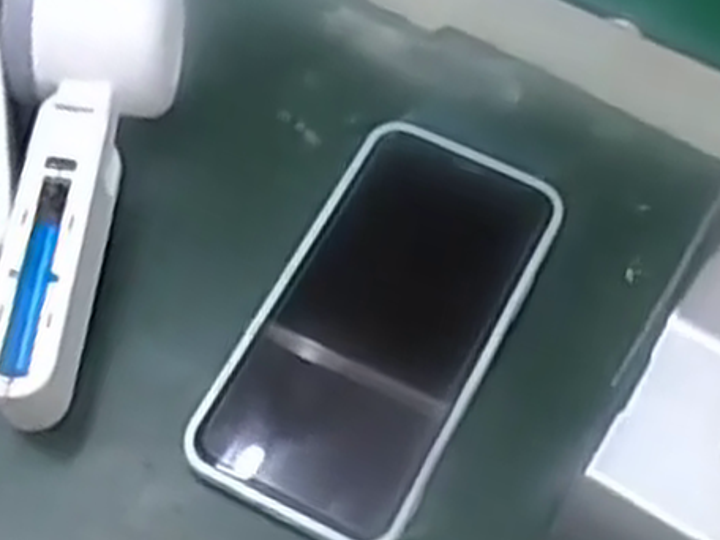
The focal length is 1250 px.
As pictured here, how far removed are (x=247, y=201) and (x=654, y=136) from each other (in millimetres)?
145

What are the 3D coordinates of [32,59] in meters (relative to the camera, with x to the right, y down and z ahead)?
(-0.107, -0.069, 0.408)

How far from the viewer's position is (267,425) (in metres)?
0.40

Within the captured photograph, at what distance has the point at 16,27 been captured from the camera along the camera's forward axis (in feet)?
1.34

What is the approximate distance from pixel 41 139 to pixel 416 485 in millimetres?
160

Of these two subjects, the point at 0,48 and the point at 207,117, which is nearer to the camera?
the point at 0,48

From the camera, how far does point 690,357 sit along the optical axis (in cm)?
33.1

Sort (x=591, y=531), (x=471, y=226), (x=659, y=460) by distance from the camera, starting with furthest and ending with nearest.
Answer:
1. (x=471, y=226)
2. (x=591, y=531)
3. (x=659, y=460)

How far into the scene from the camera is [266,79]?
1.509 ft

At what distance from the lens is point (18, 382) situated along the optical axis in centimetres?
36.2

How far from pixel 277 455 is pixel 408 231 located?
0.09 metres

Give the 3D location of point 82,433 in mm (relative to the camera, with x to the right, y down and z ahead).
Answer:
(-89, 52, 403)

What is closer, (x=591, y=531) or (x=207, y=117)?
(x=591, y=531)

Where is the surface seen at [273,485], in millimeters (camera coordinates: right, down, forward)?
(-27, 67, 391)

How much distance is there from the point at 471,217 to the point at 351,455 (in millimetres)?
91

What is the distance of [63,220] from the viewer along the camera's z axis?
382 mm

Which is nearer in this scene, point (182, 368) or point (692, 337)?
point (692, 337)

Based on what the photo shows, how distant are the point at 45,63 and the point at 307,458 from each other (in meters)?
0.15

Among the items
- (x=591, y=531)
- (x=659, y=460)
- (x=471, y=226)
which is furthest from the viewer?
(x=471, y=226)

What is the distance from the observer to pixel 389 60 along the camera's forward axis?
1.517 feet

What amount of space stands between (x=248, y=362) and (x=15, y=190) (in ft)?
0.30

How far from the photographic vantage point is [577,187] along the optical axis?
1.441ft

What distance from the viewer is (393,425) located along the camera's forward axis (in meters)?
0.40
